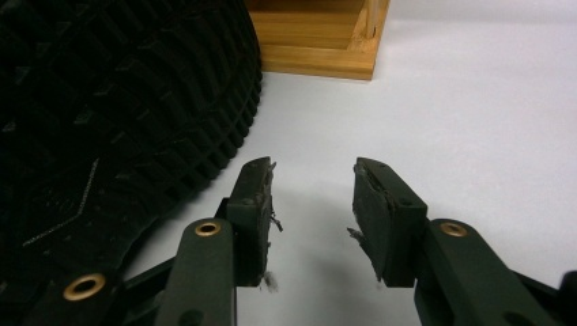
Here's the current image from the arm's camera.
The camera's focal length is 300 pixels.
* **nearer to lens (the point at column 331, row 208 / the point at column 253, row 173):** The point at column 253, row 173
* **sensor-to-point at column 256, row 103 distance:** 195 millimeters
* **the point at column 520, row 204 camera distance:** 132 millimeters
